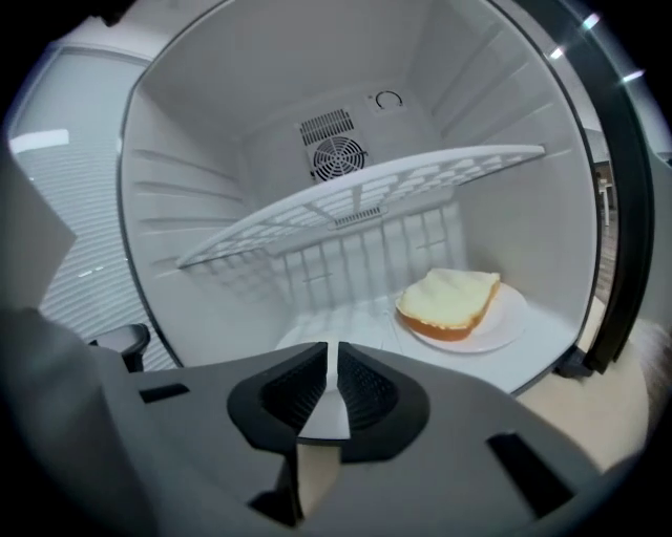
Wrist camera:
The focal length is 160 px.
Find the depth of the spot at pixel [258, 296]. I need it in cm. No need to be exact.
Estimated at 23 cm.
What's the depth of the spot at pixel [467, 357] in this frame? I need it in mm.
Looks like 113 mm.
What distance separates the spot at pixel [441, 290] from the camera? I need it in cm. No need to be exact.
Its depth is about 18 cm.
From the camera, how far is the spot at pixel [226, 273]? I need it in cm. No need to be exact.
18 cm from the camera.
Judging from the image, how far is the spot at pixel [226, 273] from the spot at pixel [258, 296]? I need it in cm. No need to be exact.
Straight line: 6 cm.
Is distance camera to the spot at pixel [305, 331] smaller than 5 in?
No.
